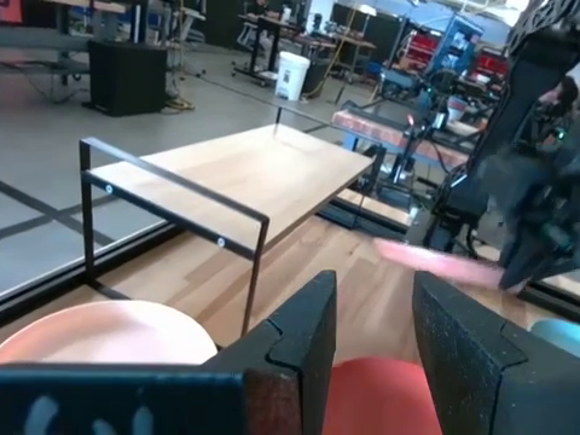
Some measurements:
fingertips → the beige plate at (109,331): 15.7 inches
